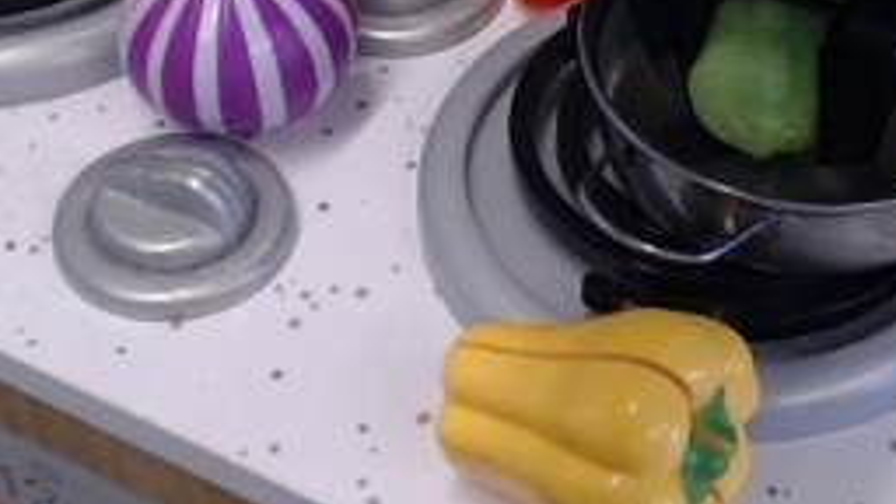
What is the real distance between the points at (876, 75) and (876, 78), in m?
0.001
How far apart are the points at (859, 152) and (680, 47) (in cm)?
4.6
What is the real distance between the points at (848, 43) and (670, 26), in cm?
4.8
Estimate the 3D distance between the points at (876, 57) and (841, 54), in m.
0.008
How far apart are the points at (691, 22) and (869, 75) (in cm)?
5.3
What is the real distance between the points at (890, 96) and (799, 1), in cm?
2.7
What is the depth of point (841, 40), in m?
0.418
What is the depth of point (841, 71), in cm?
42.6
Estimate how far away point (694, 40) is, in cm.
46.7
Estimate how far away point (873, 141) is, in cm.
44.2
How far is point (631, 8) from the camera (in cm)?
45.2
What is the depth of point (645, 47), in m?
0.462
